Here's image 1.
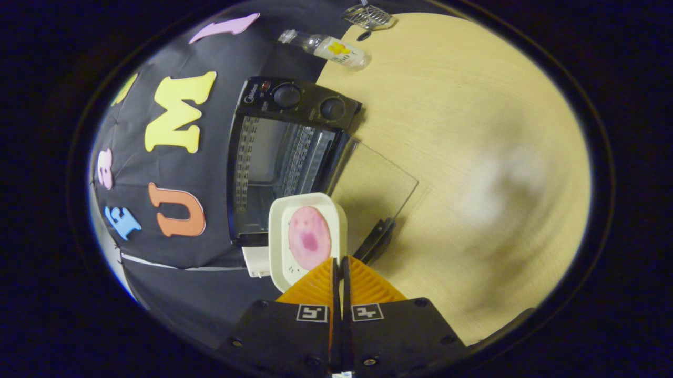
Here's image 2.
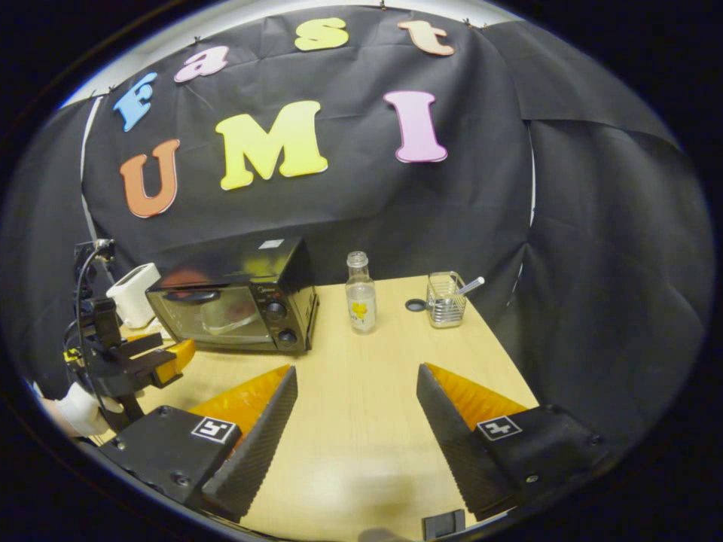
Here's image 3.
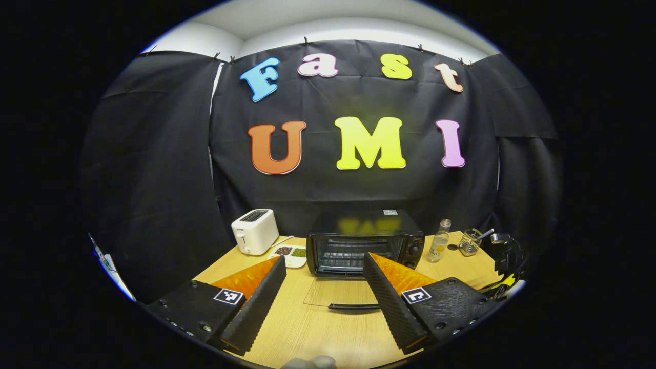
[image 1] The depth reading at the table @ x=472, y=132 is 124 mm.
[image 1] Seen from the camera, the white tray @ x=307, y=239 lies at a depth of 178 mm.
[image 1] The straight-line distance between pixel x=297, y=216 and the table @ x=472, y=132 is 232 mm.
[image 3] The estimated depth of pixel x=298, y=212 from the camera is 782 mm.
